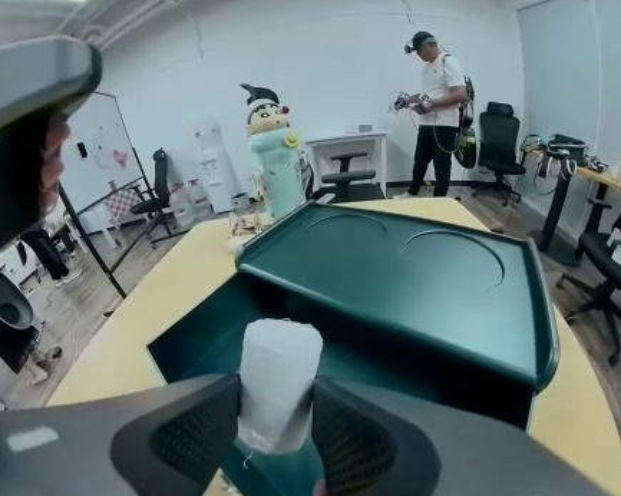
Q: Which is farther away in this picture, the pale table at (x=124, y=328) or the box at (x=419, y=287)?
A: It would be the pale table.
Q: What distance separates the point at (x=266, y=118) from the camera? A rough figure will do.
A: 29 cm.
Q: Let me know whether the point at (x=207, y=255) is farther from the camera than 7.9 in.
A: yes
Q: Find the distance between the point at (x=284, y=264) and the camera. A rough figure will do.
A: Around 18 cm.
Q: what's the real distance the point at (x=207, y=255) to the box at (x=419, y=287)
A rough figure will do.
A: The distance is about 33 cm.
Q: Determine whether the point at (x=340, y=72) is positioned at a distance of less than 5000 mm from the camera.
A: yes
